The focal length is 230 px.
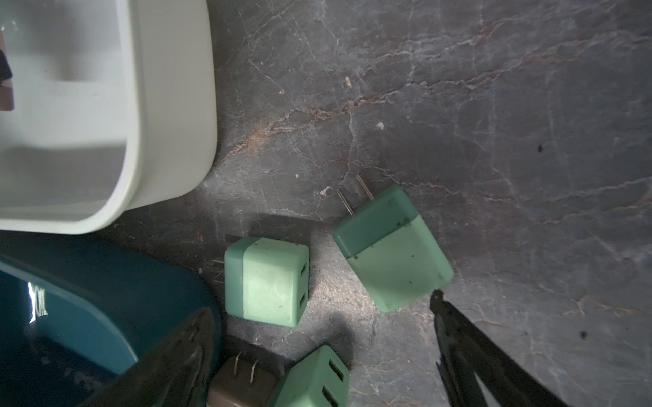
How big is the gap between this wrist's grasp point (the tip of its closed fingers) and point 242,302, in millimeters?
60

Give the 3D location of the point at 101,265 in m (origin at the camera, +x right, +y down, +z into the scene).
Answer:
(-0.145, 0.041, 0.150)

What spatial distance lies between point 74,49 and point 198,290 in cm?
20.3

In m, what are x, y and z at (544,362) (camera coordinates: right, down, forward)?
(0.117, 0.081, 0.120)

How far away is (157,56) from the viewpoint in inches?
3.92

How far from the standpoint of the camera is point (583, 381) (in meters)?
0.116

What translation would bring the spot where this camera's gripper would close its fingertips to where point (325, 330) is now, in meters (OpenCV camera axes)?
(0.002, 0.031, 0.056)

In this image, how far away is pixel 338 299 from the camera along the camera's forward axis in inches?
5.76

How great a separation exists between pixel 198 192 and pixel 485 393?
0.586ft

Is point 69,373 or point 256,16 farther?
point 69,373

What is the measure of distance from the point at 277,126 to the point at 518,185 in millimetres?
134

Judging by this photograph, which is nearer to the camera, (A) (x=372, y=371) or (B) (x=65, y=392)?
(A) (x=372, y=371)

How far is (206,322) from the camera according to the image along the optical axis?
3.36 inches

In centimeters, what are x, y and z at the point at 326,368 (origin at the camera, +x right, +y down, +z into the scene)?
(0.3, 9.4, 13.5)

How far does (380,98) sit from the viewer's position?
0.414ft

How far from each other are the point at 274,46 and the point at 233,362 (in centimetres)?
20.1

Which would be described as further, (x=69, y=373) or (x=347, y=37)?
(x=69, y=373)

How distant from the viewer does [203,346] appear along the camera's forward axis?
82 mm

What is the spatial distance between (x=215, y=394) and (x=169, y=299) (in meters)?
0.065

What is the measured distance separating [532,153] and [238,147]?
0.538 feet

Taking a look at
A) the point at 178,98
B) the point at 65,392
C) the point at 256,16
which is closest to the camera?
the point at 178,98

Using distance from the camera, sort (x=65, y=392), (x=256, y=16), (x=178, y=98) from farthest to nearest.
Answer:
(x=65, y=392), (x=256, y=16), (x=178, y=98)

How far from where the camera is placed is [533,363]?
12.1cm

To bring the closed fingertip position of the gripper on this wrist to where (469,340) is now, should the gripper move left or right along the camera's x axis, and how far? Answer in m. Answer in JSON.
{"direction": "right", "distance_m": 0.045}

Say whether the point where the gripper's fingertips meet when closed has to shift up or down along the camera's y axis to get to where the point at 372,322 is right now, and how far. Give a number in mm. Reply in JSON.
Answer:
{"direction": "down", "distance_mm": 21}

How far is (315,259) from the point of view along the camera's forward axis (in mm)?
147

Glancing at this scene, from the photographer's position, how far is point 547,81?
107 mm
